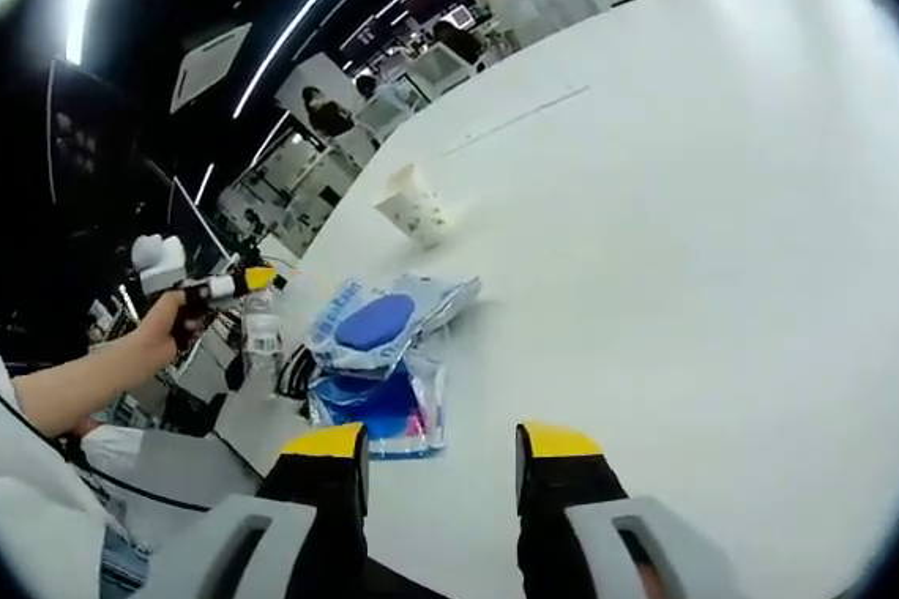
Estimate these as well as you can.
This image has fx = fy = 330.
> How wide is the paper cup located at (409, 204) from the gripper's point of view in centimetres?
About 5.5 centimeters, judging by the image.
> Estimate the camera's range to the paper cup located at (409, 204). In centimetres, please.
About 34.2 centimeters from the camera.
